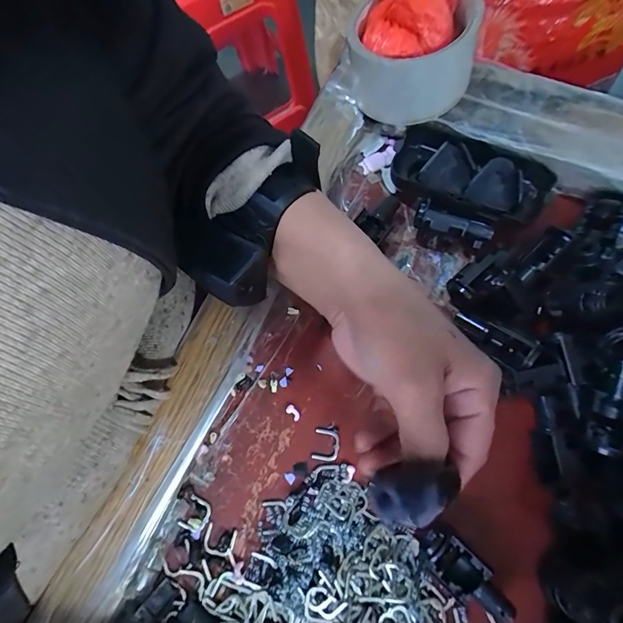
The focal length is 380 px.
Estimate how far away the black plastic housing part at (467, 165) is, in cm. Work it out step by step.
Opposite edges: (396, 153), (543, 203)
Real span ≈ 11.6 cm
Apparent span = √((543 − 396)² + (203 − 153)²) = 155 px
Depth = focal length × real span ÷ apparent span = 380 × 11.6 ÷ 155 = 28.4 cm
